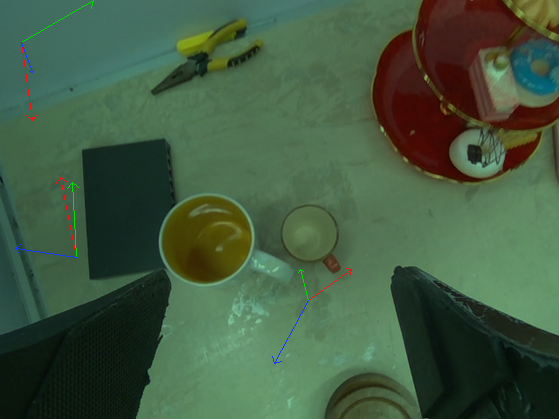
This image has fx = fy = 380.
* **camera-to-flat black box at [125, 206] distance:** 458 mm
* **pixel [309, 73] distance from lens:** 522 mm
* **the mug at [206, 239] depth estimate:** 415 mm
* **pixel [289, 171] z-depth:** 491 mm
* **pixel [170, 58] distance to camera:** 529 mm
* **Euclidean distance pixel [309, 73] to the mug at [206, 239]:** 274 mm
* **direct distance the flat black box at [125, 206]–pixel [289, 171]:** 204 mm
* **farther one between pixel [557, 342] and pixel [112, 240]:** pixel [112, 240]
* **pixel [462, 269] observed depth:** 461 mm
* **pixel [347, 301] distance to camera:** 454 mm
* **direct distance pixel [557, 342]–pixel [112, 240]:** 451 mm
